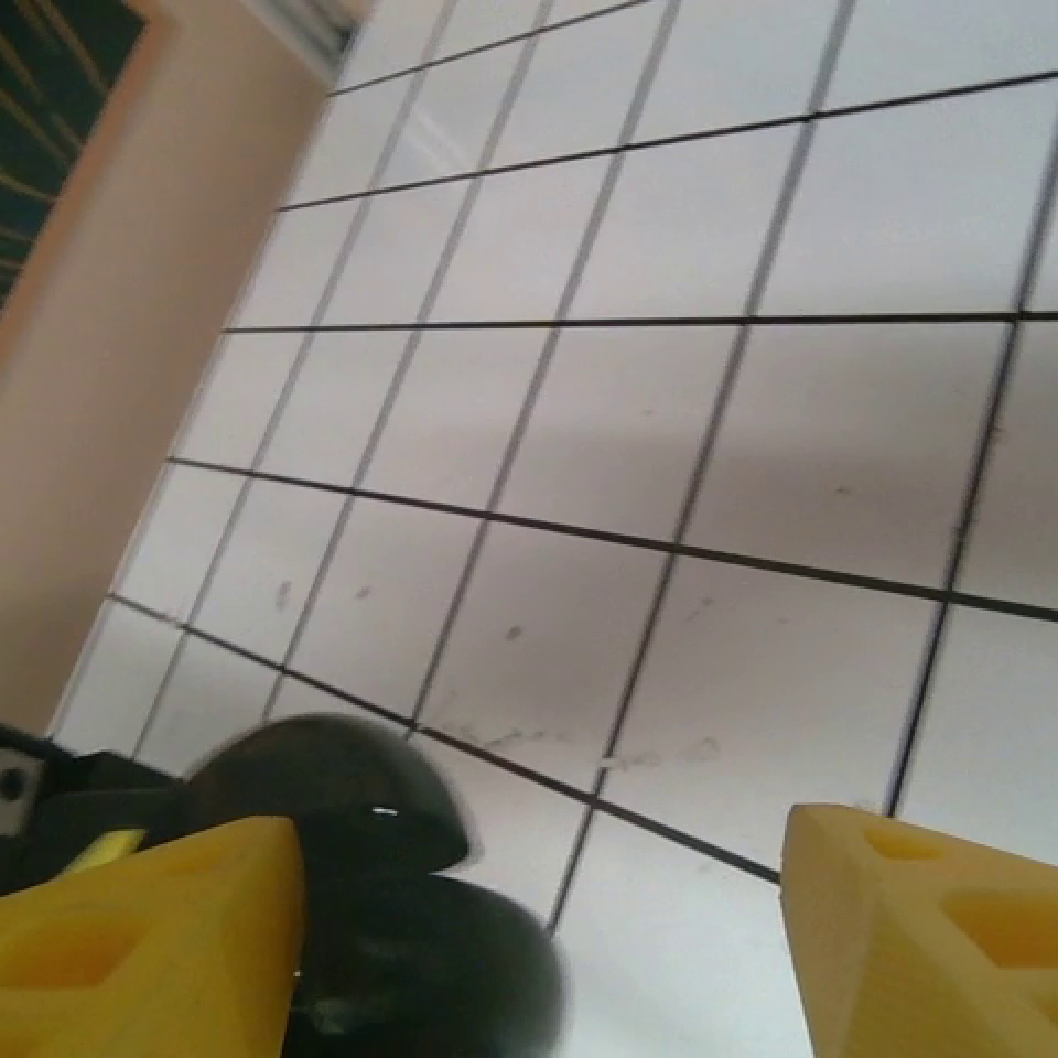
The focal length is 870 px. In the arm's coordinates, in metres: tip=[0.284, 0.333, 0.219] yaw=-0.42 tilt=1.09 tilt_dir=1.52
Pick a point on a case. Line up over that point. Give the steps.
Case: pixel (413, 959)
Going straight down, the gripper lands at: (966, 953)
Gap right in the image ≈ -0.012 m
Gap up in the image ≈ -0.009 m
Image right, in the arm's axes = (cos(yaw), sin(yaw)) = (cos(-0.42), sin(-0.42)) = (0.913, -0.408)
Image up, in the arm's axes = (-sin(yaw), cos(yaw)) = (0.408, 0.913)
Move = gap right * image right + gap up * image up = -0.012 * (0.913, -0.408) + (-0.009) * (0.408, 0.913) = (-0.015, -0.003) m
Target = tip + move = (0.284, 0.333) + (-0.015, -0.003) = (0.269, 0.330) m
Distance to move = sqrt((-0.015)^2 + (-0.003)^2) = 0.015 m
Lined up to begin with (within 0.02 m)? 0.015 < 0.02, so yes
